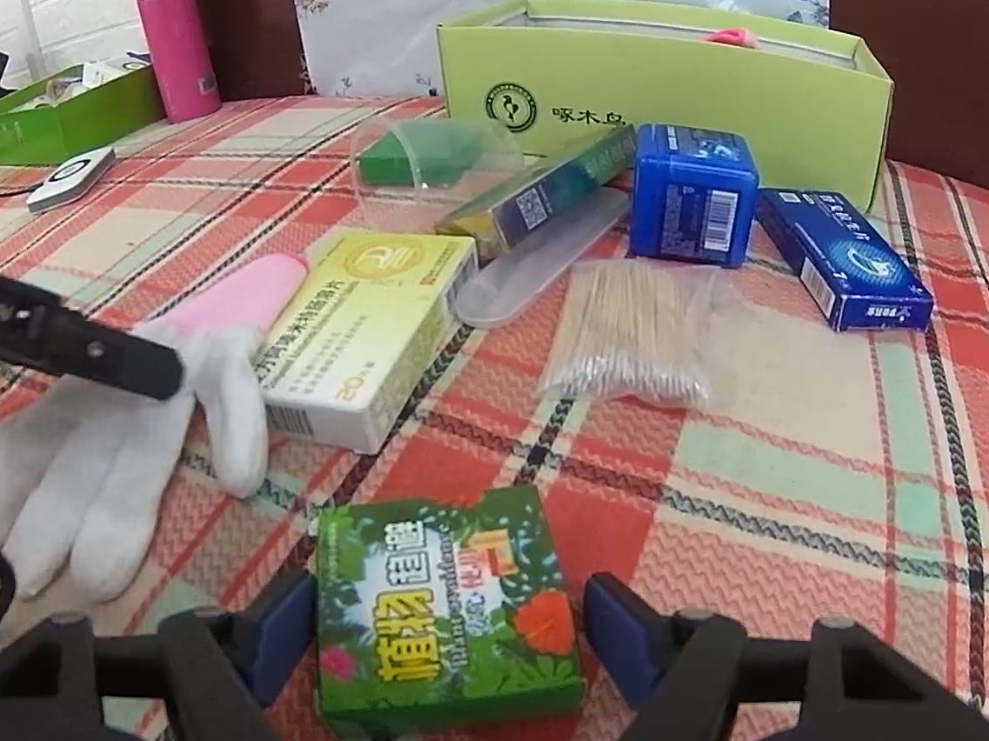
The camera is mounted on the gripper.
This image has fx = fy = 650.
How far does the camera sit from the flat blue box at (843,258)? 0.253 m
How far does the camera sit from the blue carton at (695,197)? 0.262 m
How far does the camera sit from the pink bottle at (177,41)? 0.542 m
How far does the camera sit from the open lime-green box at (664,89)? 0.316 m
How far does the camera sit from the long green-gold box at (538,193)? 0.283 m
How far does the camera sit from the small green leaf-print box at (447,610)? 0.134 m
